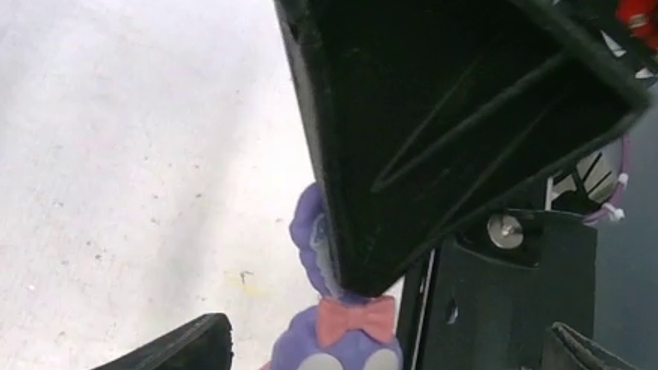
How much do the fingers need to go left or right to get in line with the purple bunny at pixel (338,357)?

left: 1.2 cm

